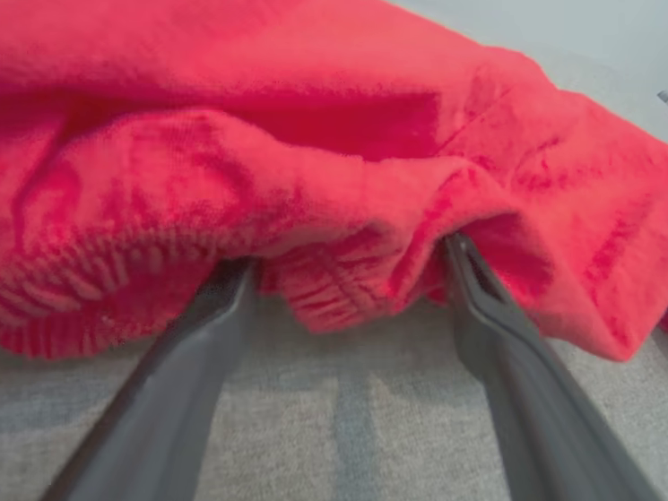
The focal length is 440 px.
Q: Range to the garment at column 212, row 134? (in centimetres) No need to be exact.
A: 7 centimetres from the camera.
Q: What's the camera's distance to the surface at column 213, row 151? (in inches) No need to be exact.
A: I'd estimate 3 inches.
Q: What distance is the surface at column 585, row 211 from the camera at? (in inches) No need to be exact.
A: Estimated at 6 inches.
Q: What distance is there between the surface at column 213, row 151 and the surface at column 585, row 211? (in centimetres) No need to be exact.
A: Looks like 14 centimetres.
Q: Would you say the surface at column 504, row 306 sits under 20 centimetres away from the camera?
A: yes
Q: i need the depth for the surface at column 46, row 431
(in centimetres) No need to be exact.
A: 10 centimetres, roughly.
